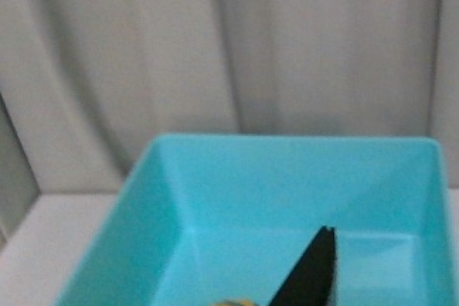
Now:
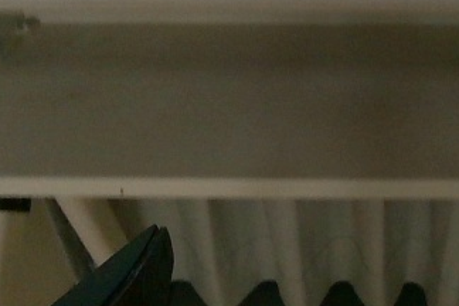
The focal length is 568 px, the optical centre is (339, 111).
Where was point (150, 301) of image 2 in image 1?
on the gripper
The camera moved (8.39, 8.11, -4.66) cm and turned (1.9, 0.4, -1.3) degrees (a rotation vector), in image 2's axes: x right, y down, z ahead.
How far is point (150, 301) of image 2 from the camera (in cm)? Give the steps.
Same point in image 1: it moves with the camera, so can't triangulate
Estimated depth ≈ 9.0 cm
